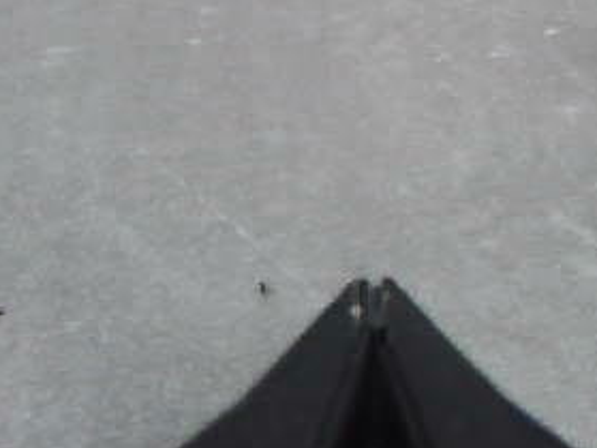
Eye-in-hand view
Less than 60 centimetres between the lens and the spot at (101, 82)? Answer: yes
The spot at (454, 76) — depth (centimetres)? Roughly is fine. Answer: about 36 centimetres
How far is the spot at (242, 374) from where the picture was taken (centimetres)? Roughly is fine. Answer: about 26 centimetres
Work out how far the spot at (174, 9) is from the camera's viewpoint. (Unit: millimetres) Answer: about 400 millimetres
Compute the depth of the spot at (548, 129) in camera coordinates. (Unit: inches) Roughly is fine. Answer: about 13 inches
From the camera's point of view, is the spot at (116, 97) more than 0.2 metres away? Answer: yes
